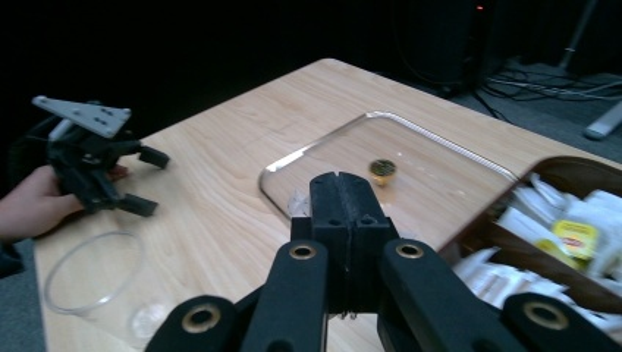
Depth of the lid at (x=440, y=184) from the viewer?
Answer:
Approx. 391 mm.
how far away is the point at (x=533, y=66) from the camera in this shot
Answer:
Approx. 1926 mm.
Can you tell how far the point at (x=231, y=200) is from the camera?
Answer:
Approx. 411 mm.
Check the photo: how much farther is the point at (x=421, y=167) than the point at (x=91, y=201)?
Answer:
Approx. 64 mm.
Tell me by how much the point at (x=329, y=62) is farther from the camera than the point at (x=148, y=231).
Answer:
Approx. 304 mm.
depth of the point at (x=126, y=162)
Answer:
Approx. 497 mm.
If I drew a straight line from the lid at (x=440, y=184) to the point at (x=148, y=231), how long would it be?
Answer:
Approx. 361 mm.
